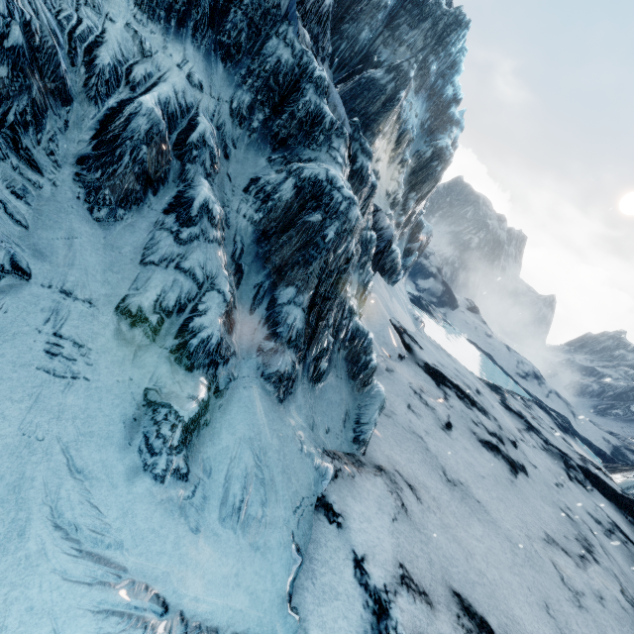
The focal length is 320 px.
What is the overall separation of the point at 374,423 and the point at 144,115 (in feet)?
16.9

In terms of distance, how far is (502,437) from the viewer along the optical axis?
11.5 metres

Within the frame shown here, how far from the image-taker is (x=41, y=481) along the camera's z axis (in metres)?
1.83

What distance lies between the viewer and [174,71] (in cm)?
352

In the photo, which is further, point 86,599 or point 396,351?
point 396,351

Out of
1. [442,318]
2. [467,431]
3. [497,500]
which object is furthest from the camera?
[442,318]

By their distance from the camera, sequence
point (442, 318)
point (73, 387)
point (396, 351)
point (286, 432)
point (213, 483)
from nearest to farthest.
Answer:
point (73, 387) → point (213, 483) → point (286, 432) → point (396, 351) → point (442, 318)

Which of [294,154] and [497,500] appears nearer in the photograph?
[294,154]

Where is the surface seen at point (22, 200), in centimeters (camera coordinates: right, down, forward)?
(-212, -84, 228)

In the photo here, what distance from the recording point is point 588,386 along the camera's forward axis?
6175cm

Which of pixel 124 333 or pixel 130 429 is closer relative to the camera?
pixel 130 429

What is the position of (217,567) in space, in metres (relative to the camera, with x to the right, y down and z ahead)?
(-0.78, 1.96, 2.48)

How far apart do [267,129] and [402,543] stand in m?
5.95

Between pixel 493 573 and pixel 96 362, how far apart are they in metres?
6.79

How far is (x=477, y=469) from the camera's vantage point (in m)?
8.23

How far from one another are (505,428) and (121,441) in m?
14.8

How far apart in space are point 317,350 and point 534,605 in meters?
5.76

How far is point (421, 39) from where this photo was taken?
1725 cm

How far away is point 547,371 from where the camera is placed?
67062mm

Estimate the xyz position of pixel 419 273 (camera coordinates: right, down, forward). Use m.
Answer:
(16.14, -6.78, 49.91)

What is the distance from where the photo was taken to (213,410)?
10.1 ft

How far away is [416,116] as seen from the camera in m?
18.6

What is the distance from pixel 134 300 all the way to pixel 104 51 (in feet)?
7.67
